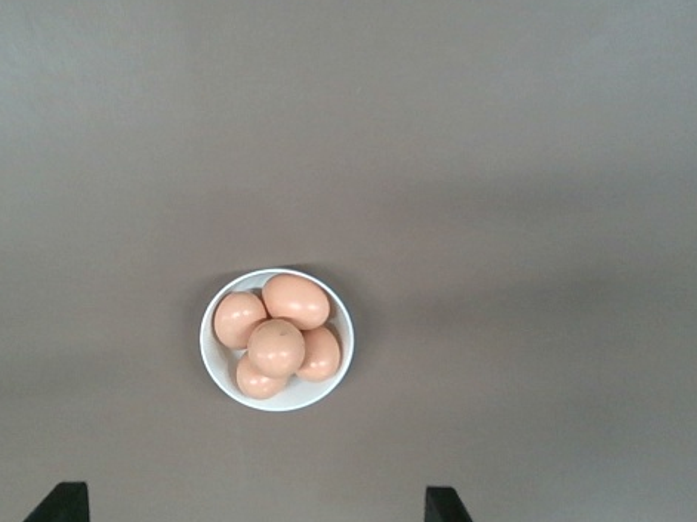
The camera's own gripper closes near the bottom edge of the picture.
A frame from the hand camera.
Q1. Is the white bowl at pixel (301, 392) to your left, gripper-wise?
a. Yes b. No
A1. b

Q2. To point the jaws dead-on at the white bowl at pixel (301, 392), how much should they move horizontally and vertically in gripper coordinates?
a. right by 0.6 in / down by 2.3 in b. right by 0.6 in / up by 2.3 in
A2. a

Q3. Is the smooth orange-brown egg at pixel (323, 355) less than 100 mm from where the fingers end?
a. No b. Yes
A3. a

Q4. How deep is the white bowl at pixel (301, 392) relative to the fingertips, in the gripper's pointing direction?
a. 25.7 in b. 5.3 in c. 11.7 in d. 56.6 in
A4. c

